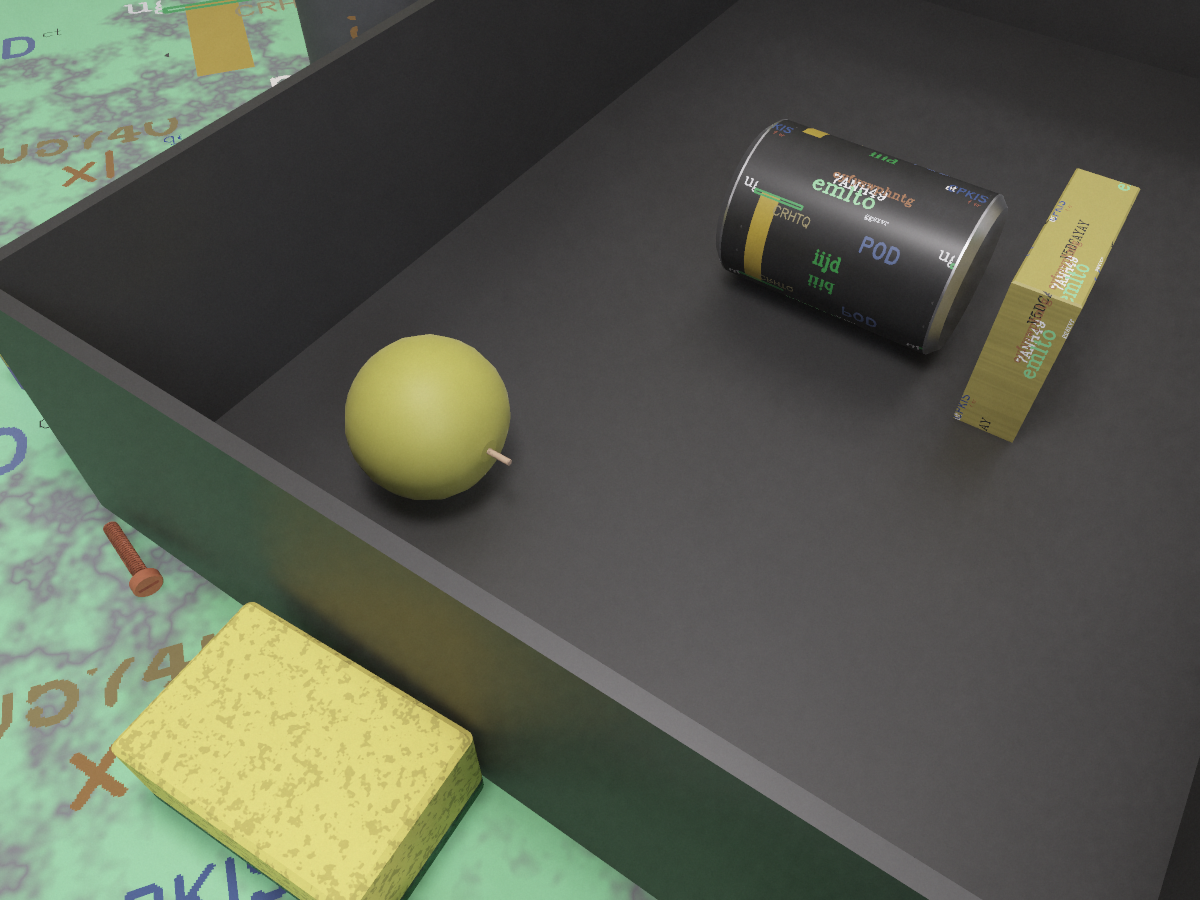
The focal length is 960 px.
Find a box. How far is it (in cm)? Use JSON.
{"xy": [1044, 302], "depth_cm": 35.8}
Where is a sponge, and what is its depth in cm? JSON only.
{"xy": [304, 763], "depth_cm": 28.3}
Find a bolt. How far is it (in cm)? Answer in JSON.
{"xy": [133, 562], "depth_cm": 36.6}
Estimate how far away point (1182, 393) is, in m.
0.430
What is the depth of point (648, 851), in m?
0.270
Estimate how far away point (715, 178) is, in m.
0.532
